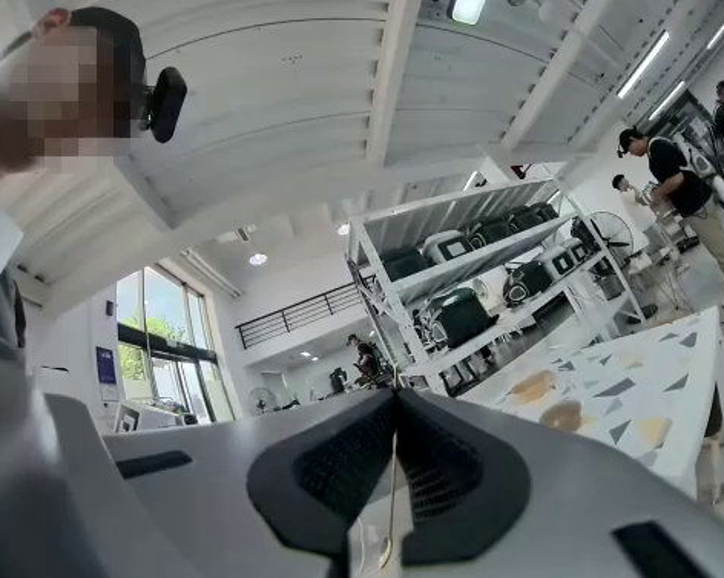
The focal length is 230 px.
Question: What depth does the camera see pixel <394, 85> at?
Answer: About 1.30 metres.

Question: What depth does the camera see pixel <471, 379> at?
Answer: About 2.91 metres.

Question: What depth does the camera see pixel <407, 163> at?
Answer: About 2.17 metres.

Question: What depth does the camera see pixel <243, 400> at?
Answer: About 5.71 metres.

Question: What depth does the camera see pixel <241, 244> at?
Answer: About 6.10 metres.

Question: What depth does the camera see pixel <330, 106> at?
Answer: About 1.53 metres.

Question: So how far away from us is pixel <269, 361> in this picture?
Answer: Estimated at 7.24 metres.

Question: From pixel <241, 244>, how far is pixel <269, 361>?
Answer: Around 3.68 metres, point to point.

